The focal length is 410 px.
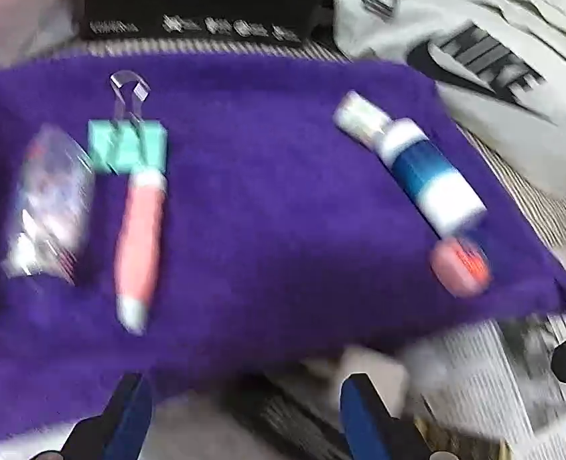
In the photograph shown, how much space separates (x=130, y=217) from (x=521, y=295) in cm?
21.1

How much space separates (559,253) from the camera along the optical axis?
28.6cm

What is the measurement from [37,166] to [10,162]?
0.060 m

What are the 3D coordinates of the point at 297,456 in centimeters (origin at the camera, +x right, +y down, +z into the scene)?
(0.7, 9.0, 14.6)

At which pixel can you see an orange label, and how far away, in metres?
(459,268), 0.217 metres

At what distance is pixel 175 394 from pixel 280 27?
1.098 feet

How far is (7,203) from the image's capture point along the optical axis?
0.185 m

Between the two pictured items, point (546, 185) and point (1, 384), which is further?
point (546, 185)

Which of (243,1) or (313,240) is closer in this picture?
(313,240)

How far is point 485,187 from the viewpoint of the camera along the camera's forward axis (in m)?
0.261

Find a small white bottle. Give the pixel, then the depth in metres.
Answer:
(359, 117), 0.275 metres

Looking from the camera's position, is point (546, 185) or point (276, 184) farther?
point (546, 185)

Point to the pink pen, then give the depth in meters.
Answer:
[140,248], 0.178 meters

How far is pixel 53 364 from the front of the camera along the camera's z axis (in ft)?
0.381

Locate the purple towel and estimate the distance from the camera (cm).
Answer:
[252,173], 24.2 cm

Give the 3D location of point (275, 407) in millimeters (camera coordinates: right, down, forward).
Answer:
(-2, 71, 154)

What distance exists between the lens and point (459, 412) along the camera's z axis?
7.24 inches

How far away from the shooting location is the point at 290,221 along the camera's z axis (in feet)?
0.742

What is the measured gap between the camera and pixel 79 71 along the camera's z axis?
230 mm

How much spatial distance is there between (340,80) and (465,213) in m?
0.143

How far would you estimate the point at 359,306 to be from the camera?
8.02 inches
